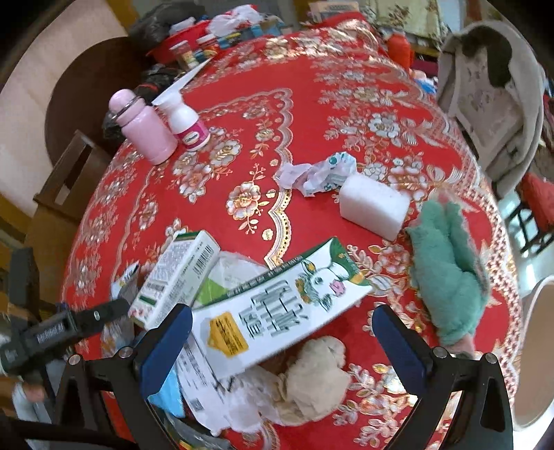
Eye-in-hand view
Prompt: Identify whichever of the spot at pixel (x=321, y=395) and the spot at pixel (x=433, y=101) lies farther from the camera.
Response: spot at pixel (x=433, y=101)

Prompt: please estimate depth for the spot at pixel (x=353, y=317)
In meters, please. Number only.
Response: 0.158

Prompt: For my depth test, please say which of the spot at pixel (x=373, y=401) and the spot at pixel (x=259, y=132) is the farther object.
Response: spot at pixel (x=259, y=132)

Prompt: which is deeper the spot at pixel (x=186, y=281) or the spot at pixel (x=157, y=204)
Response: spot at pixel (x=157, y=204)

Prompt: The spot at pixel (x=373, y=401) is how far from the spot at pixel (x=353, y=317) in meters? Number only.
Response: 0.076

Prompt: Please compute the straight-line distance between the spot at pixel (x=157, y=204) and the spot at pixel (x=321, y=395). In meters, please. Number only.
Response: 0.317

